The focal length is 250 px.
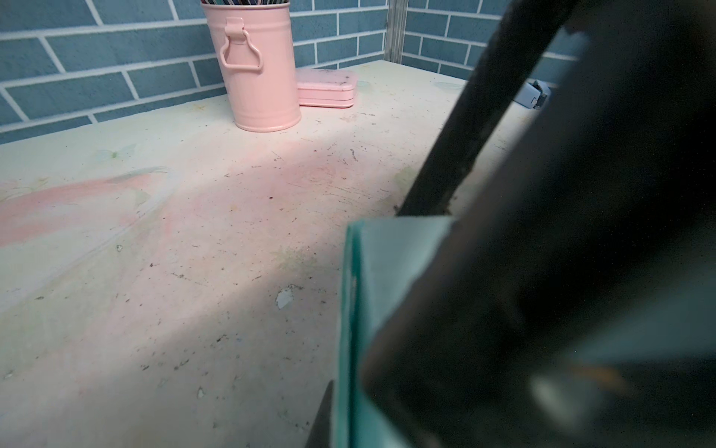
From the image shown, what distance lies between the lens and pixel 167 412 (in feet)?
0.388

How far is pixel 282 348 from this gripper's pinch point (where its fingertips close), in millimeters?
57

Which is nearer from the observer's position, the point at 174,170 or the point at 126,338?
the point at 126,338

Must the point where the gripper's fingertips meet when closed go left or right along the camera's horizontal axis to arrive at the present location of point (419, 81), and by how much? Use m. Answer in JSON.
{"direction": "right", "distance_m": 0.144}

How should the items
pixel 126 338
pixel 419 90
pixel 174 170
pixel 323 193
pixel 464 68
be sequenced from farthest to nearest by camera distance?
pixel 464 68 > pixel 419 90 > pixel 174 170 > pixel 323 193 > pixel 126 338

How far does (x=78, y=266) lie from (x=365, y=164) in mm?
252

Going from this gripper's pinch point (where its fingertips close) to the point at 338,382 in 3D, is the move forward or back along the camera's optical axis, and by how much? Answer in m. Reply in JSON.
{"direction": "back", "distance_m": 0.035}

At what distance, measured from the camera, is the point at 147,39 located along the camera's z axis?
14.31 inches

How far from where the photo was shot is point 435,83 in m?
0.498

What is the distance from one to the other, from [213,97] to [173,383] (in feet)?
1.448

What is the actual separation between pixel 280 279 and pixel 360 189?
0.119 meters

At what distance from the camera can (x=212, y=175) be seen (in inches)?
10.23

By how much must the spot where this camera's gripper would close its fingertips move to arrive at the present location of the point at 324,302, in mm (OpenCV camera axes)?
(-14, -17, 65)

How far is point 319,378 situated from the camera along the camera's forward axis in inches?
5.07

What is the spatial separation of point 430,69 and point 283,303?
702 mm

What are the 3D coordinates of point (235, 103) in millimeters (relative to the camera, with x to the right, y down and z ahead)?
(-144, -167, 318)

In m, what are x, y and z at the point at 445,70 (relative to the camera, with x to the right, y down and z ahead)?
(0.237, -0.395, 0.609)

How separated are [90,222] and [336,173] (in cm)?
21.7

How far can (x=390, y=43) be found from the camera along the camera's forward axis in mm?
654

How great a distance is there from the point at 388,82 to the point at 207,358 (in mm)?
528

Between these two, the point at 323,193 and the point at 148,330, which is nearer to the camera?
the point at 148,330

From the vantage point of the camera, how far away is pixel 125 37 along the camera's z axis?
0.349 meters

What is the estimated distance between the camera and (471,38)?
542 mm

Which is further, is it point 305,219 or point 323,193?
point 323,193

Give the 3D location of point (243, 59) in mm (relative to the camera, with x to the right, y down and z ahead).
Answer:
(-116, -192, 278)

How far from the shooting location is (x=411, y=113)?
383mm

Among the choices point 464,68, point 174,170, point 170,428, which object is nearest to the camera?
point 170,428
